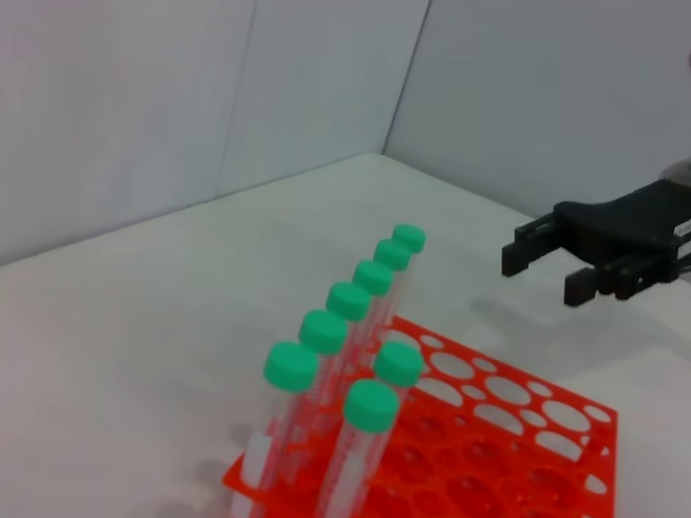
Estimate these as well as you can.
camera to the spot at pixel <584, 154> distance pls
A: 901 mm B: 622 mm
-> A
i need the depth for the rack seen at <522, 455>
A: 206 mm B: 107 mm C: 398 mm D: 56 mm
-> C
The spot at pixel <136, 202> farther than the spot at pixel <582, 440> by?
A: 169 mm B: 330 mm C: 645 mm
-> A
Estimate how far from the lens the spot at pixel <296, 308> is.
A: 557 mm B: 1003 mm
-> A
